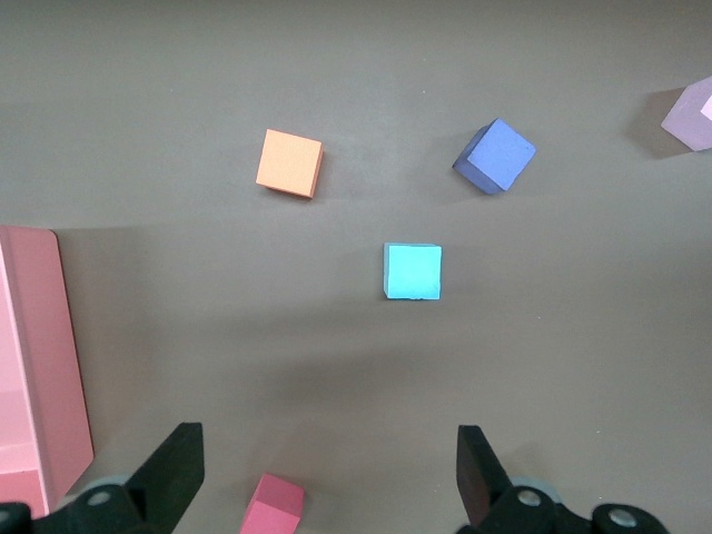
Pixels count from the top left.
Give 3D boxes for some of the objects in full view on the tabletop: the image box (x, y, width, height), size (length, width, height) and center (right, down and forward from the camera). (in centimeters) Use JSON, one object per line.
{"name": "blue cube", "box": [453, 118, 83, 77], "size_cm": [6.8, 6.5, 6.3], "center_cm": [15.6, -12.7, 50.9]}

